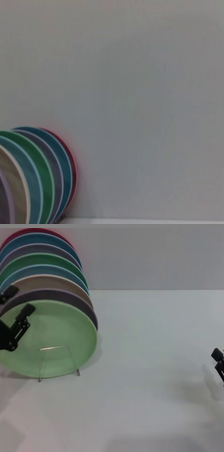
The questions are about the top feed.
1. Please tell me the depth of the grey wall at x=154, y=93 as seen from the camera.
From the viewpoint of this photo, the grey wall at x=154, y=93 is 49.4 cm away.
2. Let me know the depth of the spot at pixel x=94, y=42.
In camera coordinates, the spot at pixel x=94, y=42 has a depth of 53.3 cm.
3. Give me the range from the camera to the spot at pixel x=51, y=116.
The z-distance from the camera to the spot at pixel x=51, y=116 is 58.8 cm.
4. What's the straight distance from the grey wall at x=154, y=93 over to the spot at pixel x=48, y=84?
The direct distance between the grey wall at x=154, y=93 and the spot at pixel x=48, y=84 works out to 22.6 cm.
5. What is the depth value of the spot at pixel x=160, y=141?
The depth at the spot at pixel x=160, y=141 is 49.6 cm.
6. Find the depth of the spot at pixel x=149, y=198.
The image puts the spot at pixel x=149, y=198 at a depth of 51.2 cm.
